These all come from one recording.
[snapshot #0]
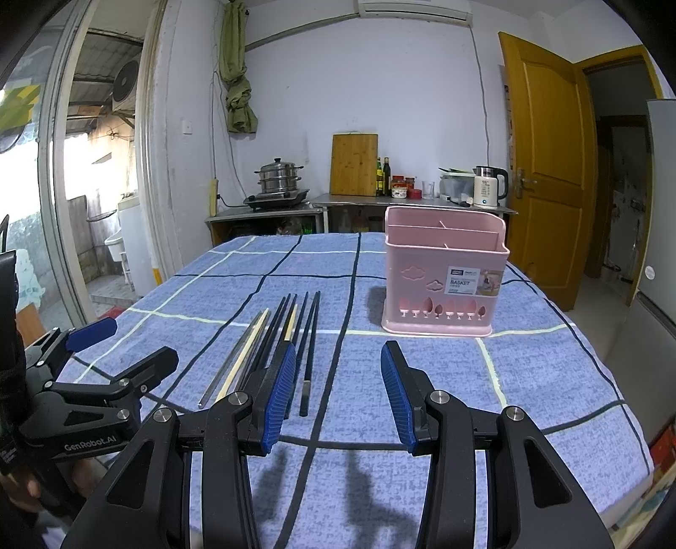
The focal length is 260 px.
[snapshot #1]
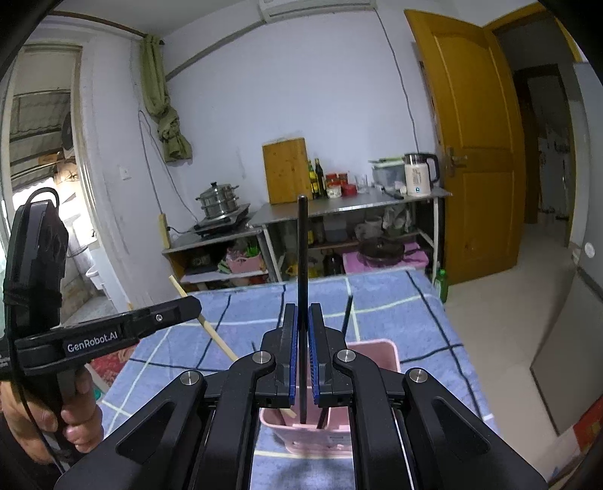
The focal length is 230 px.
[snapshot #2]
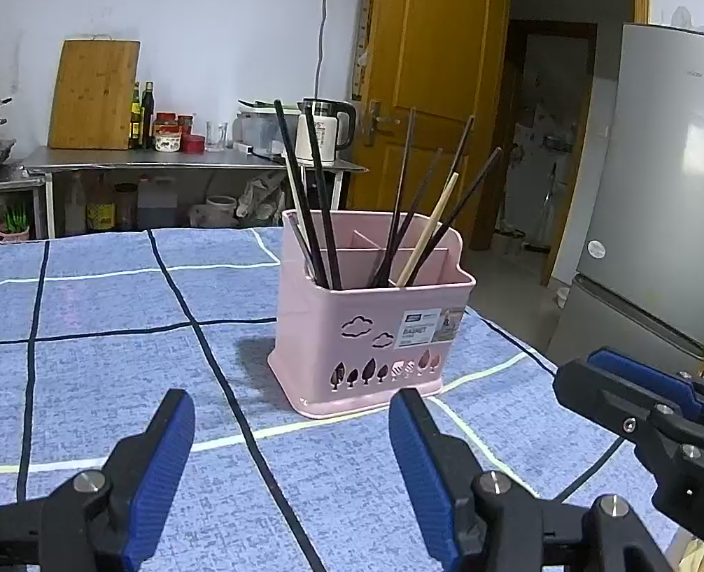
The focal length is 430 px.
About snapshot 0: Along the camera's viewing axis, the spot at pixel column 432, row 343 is 27.9 centimetres out.
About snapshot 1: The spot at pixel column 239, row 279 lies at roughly 147.3 centimetres from the camera.
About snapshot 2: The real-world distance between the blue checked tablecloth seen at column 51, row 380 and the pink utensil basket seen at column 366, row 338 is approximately 25.9 centimetres.
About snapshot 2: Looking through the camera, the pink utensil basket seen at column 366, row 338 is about 31.8 centimetres away.
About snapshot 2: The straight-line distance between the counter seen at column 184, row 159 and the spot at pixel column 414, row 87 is 98.7 centimetres.
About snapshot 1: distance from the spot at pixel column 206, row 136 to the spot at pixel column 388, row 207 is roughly 142.1 centimetres
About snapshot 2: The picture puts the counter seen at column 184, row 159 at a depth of 130.6 centimetres.
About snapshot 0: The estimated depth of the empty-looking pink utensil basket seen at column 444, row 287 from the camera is 27.5 centimetres.
